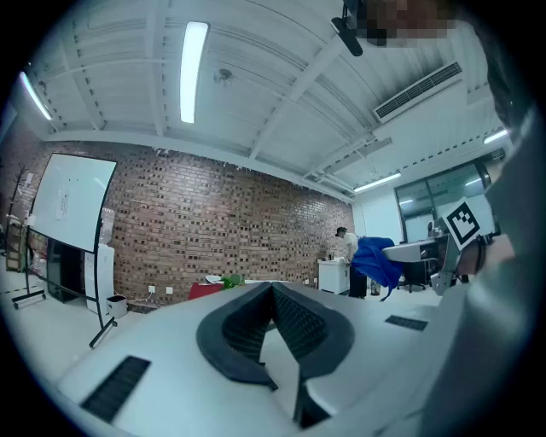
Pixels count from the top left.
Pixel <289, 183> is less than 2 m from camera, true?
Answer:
no
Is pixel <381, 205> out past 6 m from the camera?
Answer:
no
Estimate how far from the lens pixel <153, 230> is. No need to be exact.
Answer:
Depth: 1.6 m.
